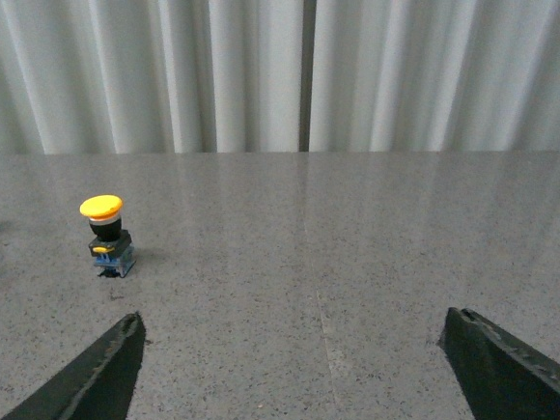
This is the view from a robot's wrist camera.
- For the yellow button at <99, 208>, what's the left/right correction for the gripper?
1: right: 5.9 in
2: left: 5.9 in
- 2
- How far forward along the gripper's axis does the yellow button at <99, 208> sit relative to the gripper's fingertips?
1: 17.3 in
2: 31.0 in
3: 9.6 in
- 3
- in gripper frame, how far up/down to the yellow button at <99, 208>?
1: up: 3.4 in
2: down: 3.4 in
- 2
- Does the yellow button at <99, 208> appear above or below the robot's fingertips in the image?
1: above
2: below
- 1
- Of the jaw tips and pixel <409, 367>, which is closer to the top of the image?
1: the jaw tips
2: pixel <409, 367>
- 1
